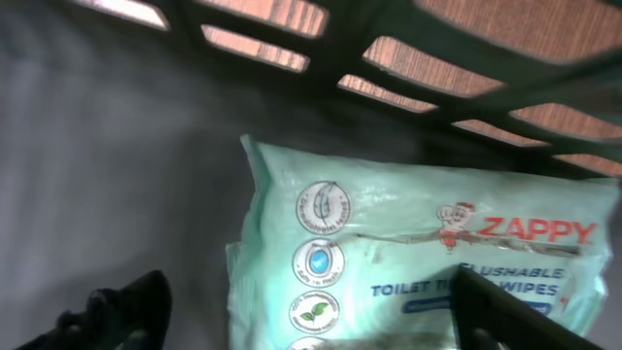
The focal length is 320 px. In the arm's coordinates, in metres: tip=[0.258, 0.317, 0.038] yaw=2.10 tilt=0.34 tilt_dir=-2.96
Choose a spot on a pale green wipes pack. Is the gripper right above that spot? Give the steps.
Pale green wipes pack: at (363, 228)
Where the gripper would land: (308, 287)
Offset right in the image ≈ 0.016 m
Offset up in the image ≈ 0.019 m
Image right, in the arm's axes = (cos(yaw), sin(yaw)) = (cos(2.10), sin(2.10)) = (-0.505, 0.863)
Image up, in the arm's axes = (-sin(yaw), cos(yaw)) = (-0.863, -0.505)
Move = offset right × image right + offset up × image up = 0.016 × (-0.505, 0.863) + 0.019 × (-0.863, -0.505) = (-0.024, 0.004) m
Target = tip + move = (0.258, 0.317) + (-0.024, 0.004) = (0.234, 0.321) m
Distance to move = √((-0.024)² + 0.004²) = 0.024 m
Lined up (within 0.02 m)? 0.024 ≥ 0.02, so no
